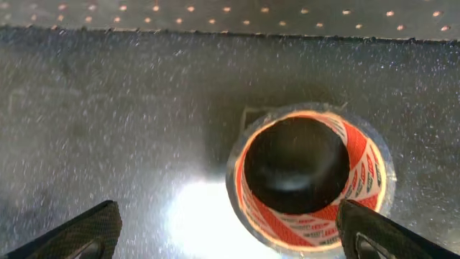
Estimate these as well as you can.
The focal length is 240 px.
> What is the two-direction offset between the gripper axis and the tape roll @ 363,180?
right: 3.3 in, down: 0.9 in
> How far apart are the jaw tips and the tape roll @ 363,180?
3.8 in
